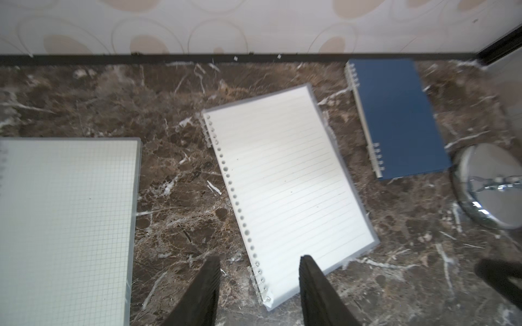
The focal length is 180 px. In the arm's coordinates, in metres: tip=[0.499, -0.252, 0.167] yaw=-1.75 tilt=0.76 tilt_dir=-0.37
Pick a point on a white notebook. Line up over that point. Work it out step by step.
White notebook: at (69, 181)
Where the gripper would land: (238, 236)
Gap right in the picture: about -0.206 m
Gap up in the picture: about 0.063 m
Picture right, in the arm's axes = (cos(yaw), sin(yaw)) = (cos(-1.75), sin(-1.75)) = (-0.178, -0.984)
Picture up, in the arm's axes = (-sin(yaw), cos(yaw)) = (0.984, -0.178)
Move = gap right * picture right + gap up * picture up = -0.206 * (-0.178, -0.984) + 0.063 * (0.984, -0.178) = (0.099, 0.191) m
Target = tip + move = (0.499, -0.252) + (0.099, 0.191) = (0.598, -0.061) m
Distance to move = sqrt(0.099^2 + 0.191^2) = 0.215 m
Lined up before the move (within 0.02 m)? 0.215 >= 0.02, so no
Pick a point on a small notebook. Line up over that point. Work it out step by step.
Small notebook: at (300, 211)
Where the gripper would land: (238, 236)
Gap right in the picture: about 0.088 m
Gap up in the picture: about 0.030 m
Picture right, in the arm's axes = (cos(yaw), sin(yaw)) = (cos(-1.75), sin(-1.75)) = (-0.178, -0.984)
Picture up, in the arm's axes = (-sin(yaw), cos(yaw)) = (0.984, -0.178)
Move = gap right * picture right + gap up * picture up = 0.088 * (-0.178, -0.984) + 0.030 * (0.984, -0.178) = (0.014, -0.092) m
Target = tip + move = (0.499, -0.252) + (0.014, -0.092) = (0.513, -0.344) m
Distance to move = sqrt(0.014^2 + (-0.092)^2) = 0.093 m
Lined up before the move (within 0.02 m)? 0.093 >= 0.02, so no
